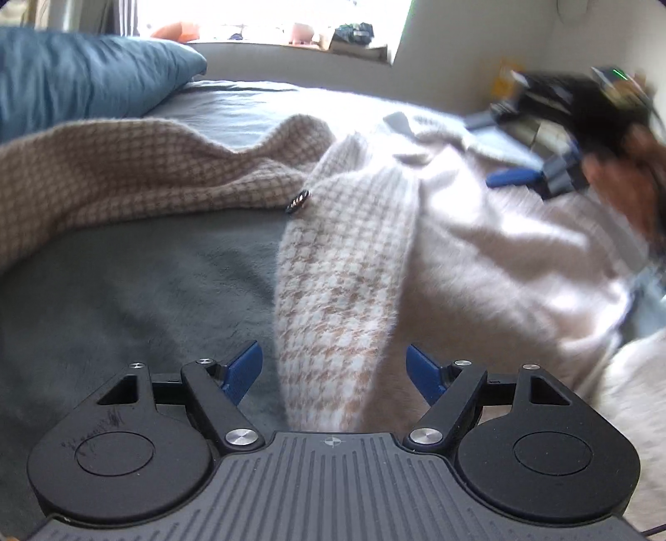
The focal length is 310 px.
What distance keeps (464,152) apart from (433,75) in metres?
1.396

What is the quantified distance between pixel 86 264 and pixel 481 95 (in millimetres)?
2159

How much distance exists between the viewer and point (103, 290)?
19.7 cm

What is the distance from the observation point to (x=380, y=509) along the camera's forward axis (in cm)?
4.3

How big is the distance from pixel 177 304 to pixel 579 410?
9.52 inches

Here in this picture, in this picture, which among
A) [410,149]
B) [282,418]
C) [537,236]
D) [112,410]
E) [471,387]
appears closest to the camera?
[112,410]

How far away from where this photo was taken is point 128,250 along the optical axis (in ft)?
0.761

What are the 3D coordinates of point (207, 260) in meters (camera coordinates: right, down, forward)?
(-0.110, -0.011, 0.252)

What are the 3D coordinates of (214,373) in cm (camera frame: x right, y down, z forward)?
(-4.3, 3.6, 10.1)

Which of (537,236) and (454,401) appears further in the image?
(537,236)

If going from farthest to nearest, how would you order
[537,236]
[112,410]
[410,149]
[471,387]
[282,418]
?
[410,149] → [537,236] → [282,418] → [471,387] → [112,410]

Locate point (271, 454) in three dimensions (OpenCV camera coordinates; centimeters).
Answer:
(-1.4, 3.9, 5.8)

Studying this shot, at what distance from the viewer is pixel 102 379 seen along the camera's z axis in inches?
5.94

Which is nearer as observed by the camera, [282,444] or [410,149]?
[282,444]

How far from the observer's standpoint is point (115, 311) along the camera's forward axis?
0.189 m

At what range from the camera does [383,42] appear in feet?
4.931

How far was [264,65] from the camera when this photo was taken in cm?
128.0

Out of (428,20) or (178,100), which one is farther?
(428,20)

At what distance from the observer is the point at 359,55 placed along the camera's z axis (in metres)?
1.456

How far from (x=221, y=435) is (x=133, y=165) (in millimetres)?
291

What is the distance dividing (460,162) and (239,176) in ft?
1.288

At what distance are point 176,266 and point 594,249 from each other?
22.34 inches

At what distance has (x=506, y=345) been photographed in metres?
0.223
